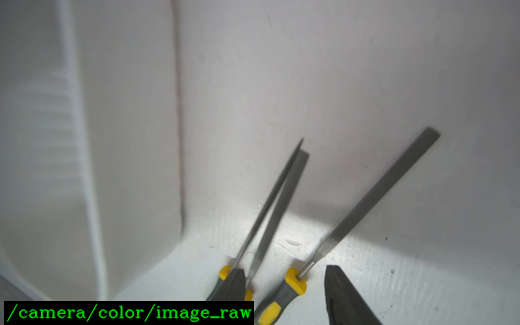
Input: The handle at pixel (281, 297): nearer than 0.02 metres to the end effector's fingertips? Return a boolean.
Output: False
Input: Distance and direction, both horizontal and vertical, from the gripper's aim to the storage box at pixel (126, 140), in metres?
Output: Left: 0.085 metres and up: 0.055 metres
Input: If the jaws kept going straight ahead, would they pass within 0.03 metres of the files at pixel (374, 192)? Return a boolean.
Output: False
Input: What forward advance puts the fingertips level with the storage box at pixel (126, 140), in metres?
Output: About 0.036 metres
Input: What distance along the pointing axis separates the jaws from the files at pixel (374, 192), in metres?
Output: About 0.026 metres
